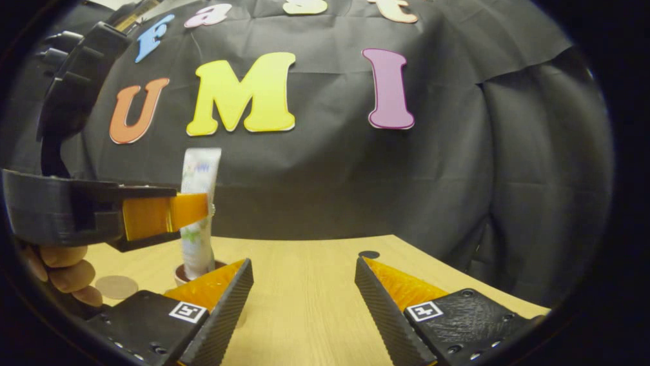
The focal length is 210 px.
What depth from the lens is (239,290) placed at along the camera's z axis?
0.108 meters

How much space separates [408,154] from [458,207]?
0.956ft

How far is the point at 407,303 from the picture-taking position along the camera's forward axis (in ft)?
0.270

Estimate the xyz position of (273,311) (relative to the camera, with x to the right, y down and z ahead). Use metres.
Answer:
(-0.068, 0.212, 0.240)

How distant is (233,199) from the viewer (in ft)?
1.892

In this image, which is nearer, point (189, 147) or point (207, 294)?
point (207, 294)

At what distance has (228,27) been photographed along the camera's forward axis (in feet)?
1.816

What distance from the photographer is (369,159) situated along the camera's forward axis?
597 millimetres

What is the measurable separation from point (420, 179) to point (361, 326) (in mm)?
528

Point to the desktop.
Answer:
[304,335]

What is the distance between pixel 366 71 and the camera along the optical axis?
562 millimetres

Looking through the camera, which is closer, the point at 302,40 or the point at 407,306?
the point at 407,306

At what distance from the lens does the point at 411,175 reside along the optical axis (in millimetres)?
612

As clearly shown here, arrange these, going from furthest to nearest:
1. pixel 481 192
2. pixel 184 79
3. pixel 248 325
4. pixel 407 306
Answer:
pixel 481 192
pixel 184 79
pixel 248 325
pixel 407 306

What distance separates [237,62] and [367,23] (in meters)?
0.549

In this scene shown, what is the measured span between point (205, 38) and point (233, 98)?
0.410 meters

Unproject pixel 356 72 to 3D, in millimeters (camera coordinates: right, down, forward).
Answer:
(109, -391, 565)

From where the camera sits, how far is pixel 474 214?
2.034 feet
